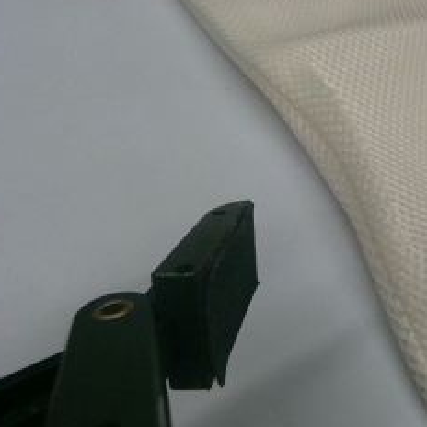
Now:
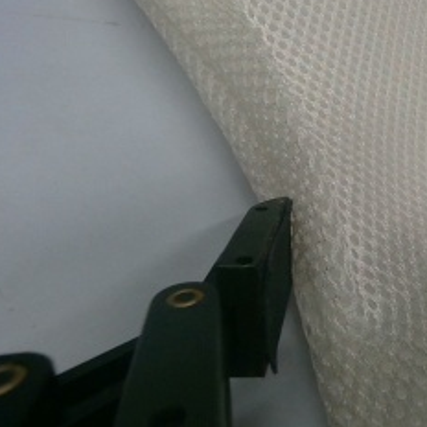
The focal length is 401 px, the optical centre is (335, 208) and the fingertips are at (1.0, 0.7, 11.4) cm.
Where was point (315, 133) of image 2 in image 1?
[371, 148]
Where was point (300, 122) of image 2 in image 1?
[361, 145]
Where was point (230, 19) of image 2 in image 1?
[312, 81]
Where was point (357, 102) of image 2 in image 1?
[396, 129]
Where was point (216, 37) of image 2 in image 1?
[303, 93]
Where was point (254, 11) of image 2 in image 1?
[325, 75]
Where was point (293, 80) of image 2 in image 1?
[354, 117]
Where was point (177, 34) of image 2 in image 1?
[277, 92]
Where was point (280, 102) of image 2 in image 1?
[349, 129]
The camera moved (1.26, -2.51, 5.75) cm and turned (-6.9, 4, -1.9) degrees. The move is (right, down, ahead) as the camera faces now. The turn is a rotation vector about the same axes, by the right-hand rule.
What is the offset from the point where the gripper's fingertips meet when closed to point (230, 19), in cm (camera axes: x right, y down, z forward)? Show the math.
Match in image 1: (312, 81)
Lens distortion: small
Corrected for the turn = (312, 81) rotated by (6.9, -4, 1.9) degrees = (287, 23)
Disparity in x = 287 - 230 = 57 px
Pixels from centre = 287 - 335 = -48 px
Depth = (focal length * move right - pixels from centre * move ahead) / disparity = (401 * 1.26 - (-48) * 5.75) / 57 = (505.26 - (-276)) / 57 = 781.26 / 57 = 13.7 cm
Right of the camera = (x - centre x) * depth / focal length = (230 - 335) * 13.7 / 401 = -3.6 cm
Down from the camera = (y - centre y) * depth / focal length = (19 - 208) * 13.7 / 401 = -6.5 cm
Offset = (right, down, depth) - fingertips = (-3.6, -6.5, 13.7) - (1.0, 0.7, 11.4) = (-4.6, -7.2, 2.3) cm
Between the fingers? no
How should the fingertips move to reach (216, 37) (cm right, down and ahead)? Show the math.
Match in image 1: (303, 93)
Lens distortion: small
Corrected for the turn = (303, 93) rotated by (6.9, -4, 1.9) degrees = (277, 36)
Disparity in x = 277 - 216 = 61 px
Pixels from centre = 277 - 335 = -58 px
Depth = (focal length * move right - pixels from centre * move ahead) / disparity = (401 * 1.26 - (-58) * 5.75) / 61 = (505.26 - (-333.5)) / 61 = 838.76 / 61 = 13.8 cm
Right of the camera = (x - centre x) * depth / focal length = (216 - 335) * 13.8 / 401 = -4.1 cm
Down from the camera = (y - centre y) * depth / focal length = (37 - 208) * 13.8 / 401 = -5.9 cm
Offset = (right, down, depth) - fingertips = (-4.1, -5.9, 13.8) - (1.0, 0.7, 11.4) = (-5.1, -6.6, 2.4) cm
Between the fingers? no
